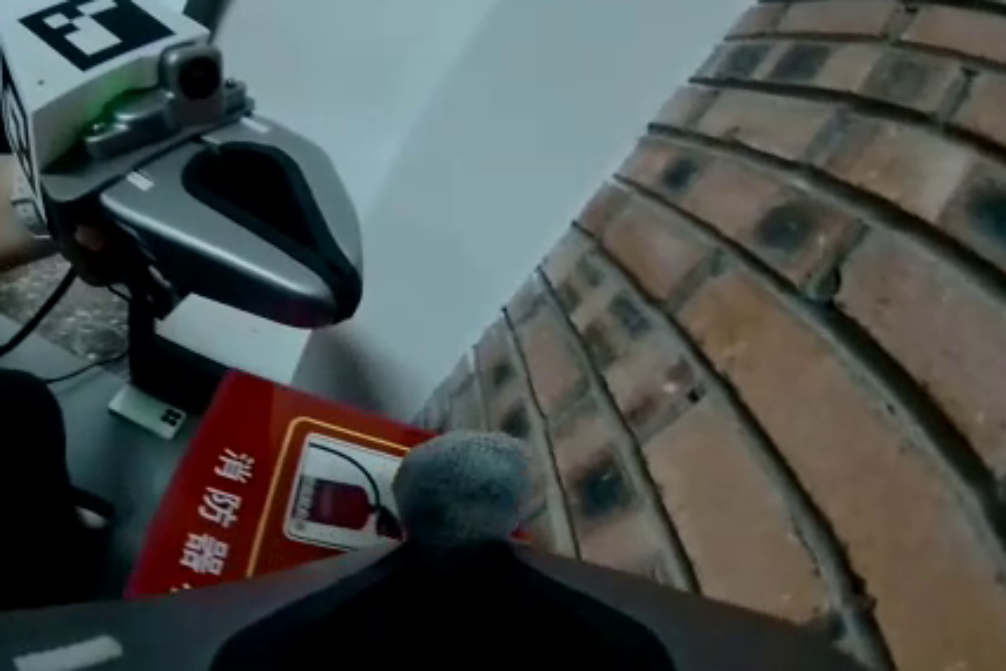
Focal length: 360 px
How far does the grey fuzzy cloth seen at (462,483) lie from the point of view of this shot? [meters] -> 0.100
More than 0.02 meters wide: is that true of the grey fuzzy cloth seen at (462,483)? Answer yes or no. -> yes
